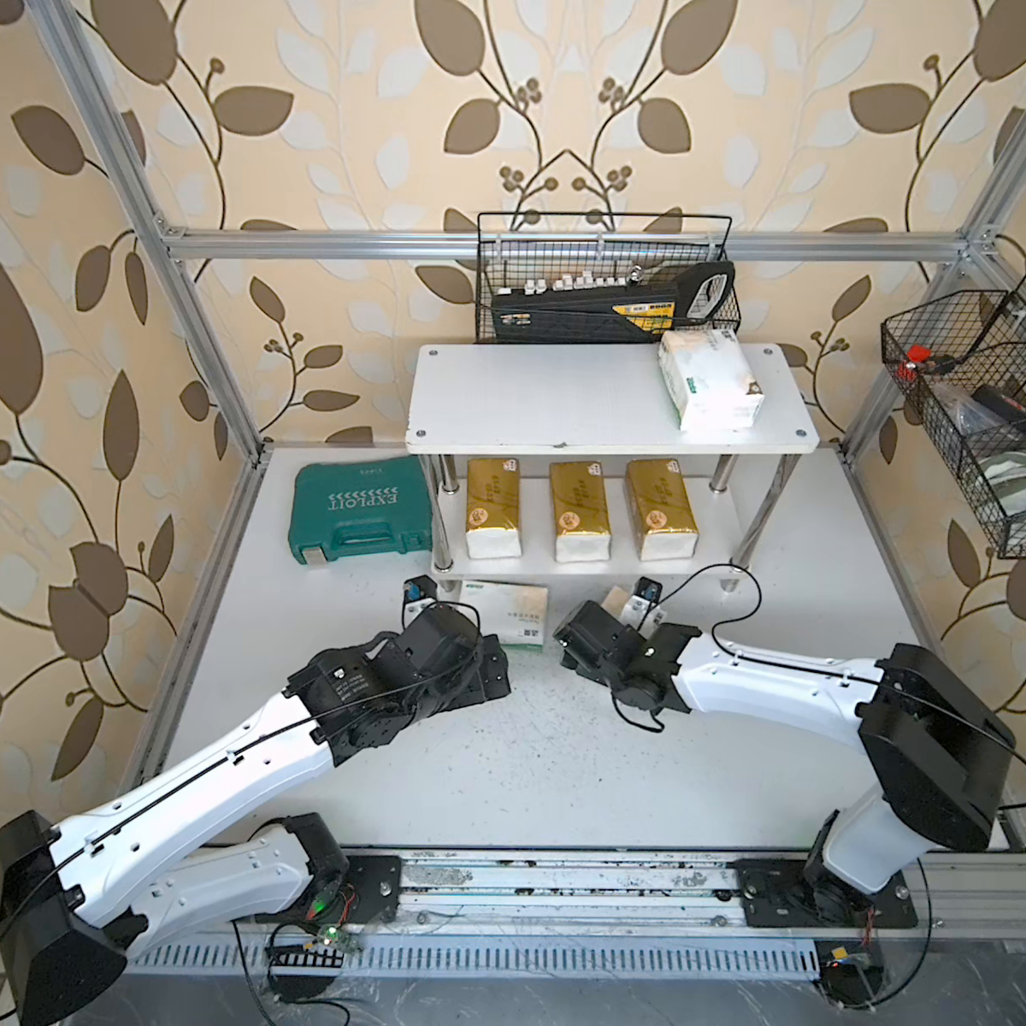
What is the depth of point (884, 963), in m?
0.713
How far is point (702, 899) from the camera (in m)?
0.758
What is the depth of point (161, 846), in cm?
42.0
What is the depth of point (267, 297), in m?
1.018
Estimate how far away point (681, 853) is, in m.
0.782
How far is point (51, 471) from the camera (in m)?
0.748
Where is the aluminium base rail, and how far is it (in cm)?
(458, 915), 74.0 cm
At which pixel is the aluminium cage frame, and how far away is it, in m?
(191, 256), 0.966 m
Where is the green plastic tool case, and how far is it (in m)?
(364, 506), 1.070 m
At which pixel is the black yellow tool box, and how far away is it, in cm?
(631, 304), 82.6 cm
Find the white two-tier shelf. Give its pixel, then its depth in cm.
(541, 406), 79.6 cm
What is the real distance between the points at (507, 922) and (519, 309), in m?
0.757
